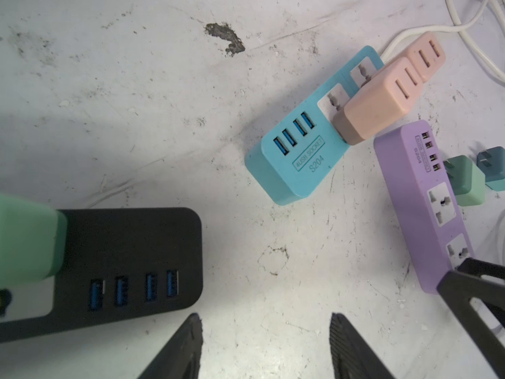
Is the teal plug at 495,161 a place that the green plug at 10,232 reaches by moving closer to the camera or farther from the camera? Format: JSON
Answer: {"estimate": "farther"}
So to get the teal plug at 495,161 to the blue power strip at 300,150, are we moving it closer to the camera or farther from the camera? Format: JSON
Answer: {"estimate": "closer"}
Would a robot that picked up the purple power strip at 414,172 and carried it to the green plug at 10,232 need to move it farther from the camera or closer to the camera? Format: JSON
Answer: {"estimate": "closer"}
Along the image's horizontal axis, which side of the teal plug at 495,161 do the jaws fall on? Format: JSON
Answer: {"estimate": "left"}
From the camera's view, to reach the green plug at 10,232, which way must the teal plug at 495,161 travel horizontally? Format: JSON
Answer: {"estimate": "left"}
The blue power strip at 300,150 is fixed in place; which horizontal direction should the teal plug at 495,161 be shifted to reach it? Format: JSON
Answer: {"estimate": "left"}
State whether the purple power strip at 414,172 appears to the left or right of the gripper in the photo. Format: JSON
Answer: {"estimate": "right"}
